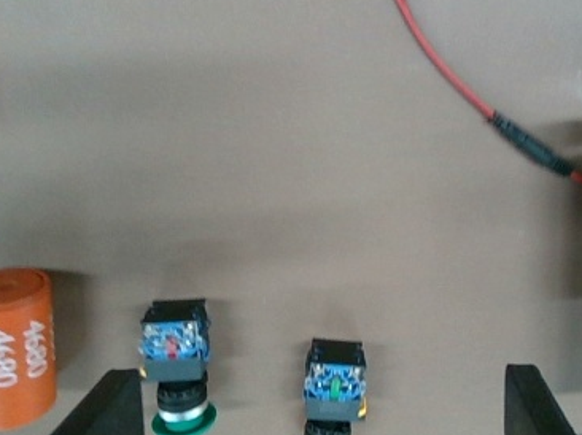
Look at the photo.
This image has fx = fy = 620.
Ignoring sideways offset, the orange cylinder is ahead of the fingertips along the tool axis by 0.164 m.
With respect to the gripper tips, the lateral displacement of the orange cylinder is 0.187 m to the left.
